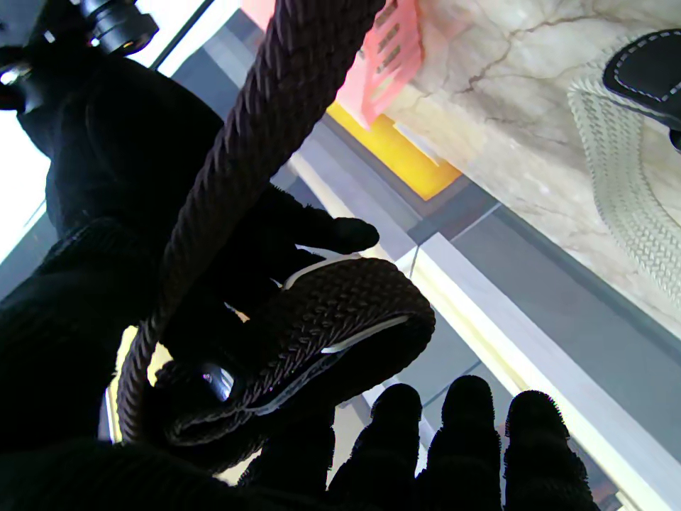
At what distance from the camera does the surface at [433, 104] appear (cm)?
42.3
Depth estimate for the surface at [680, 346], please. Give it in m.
0.340
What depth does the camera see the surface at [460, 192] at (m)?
0.528
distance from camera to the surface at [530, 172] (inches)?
13.8
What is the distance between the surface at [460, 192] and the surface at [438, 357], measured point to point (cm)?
23.0
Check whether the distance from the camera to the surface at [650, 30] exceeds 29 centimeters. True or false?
False.
